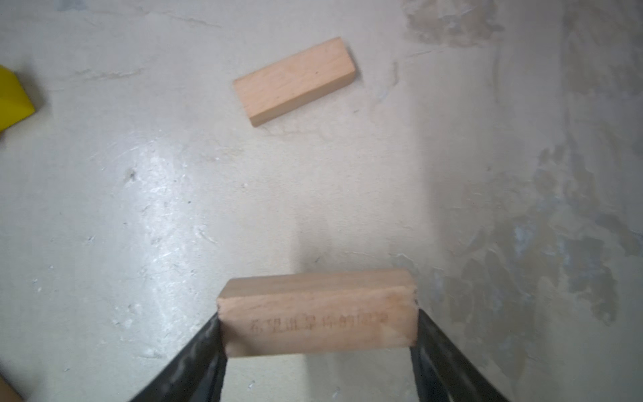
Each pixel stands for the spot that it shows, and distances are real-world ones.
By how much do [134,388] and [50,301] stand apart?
68 millimetres

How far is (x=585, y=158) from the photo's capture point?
6.85 inches

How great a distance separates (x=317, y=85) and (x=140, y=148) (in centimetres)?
11.9

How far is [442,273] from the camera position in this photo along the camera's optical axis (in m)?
0.156

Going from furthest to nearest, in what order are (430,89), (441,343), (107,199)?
(430,89) > (107,199) > (441,343)

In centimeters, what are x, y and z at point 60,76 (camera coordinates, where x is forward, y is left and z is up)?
(14.3, 16.3, 7.2)

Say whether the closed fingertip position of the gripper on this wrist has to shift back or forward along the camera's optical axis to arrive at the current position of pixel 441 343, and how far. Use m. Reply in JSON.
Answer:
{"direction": "back", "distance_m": 0.020}

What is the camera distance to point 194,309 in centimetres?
14.0

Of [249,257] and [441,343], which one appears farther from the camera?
[249,257]

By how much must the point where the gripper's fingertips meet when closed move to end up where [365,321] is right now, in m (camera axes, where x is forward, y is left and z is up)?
(-0.008, -0.019, 0.006)

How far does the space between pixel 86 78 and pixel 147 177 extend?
72mm

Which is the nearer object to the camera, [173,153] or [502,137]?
[173,153]

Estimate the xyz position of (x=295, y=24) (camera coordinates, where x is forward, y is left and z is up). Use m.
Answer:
(0.161, 0.016, 0.115)

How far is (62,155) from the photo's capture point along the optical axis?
5.49 inches

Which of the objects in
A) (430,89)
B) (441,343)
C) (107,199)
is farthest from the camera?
(430,89)

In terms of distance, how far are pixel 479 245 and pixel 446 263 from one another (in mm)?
28

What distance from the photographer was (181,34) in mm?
152

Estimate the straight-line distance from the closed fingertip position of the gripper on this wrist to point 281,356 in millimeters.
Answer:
68

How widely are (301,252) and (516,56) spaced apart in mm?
216

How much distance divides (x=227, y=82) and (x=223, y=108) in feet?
0.057

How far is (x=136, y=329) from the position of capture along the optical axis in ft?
0.445

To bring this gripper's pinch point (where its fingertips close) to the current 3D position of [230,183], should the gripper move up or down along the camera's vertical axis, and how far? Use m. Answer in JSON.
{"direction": "up", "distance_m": 0.059}

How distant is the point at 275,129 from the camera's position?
0.502 ft

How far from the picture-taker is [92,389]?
131mm

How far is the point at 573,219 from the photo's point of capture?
16.9 centimetres

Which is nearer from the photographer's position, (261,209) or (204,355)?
(204,355)

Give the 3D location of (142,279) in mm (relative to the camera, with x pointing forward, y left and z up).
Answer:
(138, 107, -47)
